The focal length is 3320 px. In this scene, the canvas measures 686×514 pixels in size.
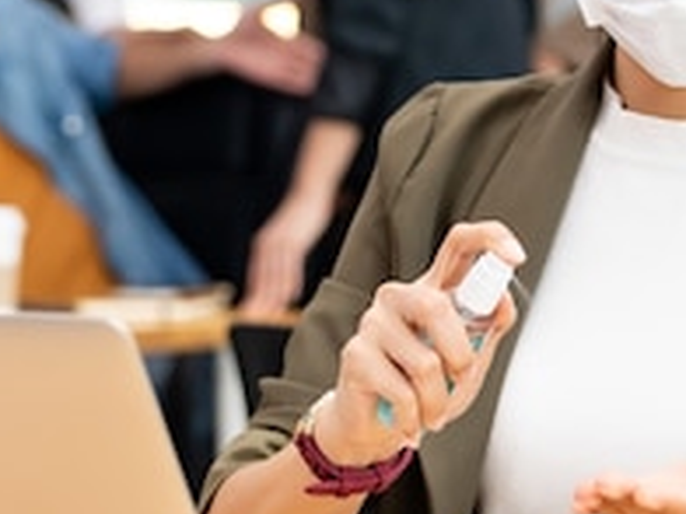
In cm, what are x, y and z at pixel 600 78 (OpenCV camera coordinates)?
(15, -10, 193)

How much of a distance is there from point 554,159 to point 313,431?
28cm

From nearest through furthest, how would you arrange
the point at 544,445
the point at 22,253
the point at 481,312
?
the point at 481,312 < the point at 544,445 < the point at 22,253

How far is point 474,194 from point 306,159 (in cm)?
211

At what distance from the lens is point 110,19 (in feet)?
16.1

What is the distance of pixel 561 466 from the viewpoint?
1835mm

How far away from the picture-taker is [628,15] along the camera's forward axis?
1805 mm

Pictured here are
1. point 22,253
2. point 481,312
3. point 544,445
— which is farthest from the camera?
point 22,253

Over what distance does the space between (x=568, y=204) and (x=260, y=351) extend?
418 millimetres

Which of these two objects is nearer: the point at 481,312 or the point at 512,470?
the point at 481,312

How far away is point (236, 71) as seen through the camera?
14.4 feet

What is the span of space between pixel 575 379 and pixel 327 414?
23 centimetres

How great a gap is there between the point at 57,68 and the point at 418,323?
2.84 metres

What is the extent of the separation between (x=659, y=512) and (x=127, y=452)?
0.90ft

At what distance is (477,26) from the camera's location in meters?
4.07

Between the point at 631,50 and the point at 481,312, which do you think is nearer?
the point at 481,312

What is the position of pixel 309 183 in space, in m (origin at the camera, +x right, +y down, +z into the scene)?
(-0.04, -0.09, 4.00)

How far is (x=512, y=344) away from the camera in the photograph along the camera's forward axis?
6.14 ft

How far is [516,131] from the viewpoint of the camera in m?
1.94

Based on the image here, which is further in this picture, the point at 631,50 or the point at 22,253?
the point at 22,253

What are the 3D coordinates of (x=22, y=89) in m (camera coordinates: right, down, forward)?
(-0.41, -0.22, 4.25)

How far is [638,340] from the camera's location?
1.84 meters

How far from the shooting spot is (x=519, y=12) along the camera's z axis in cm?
414
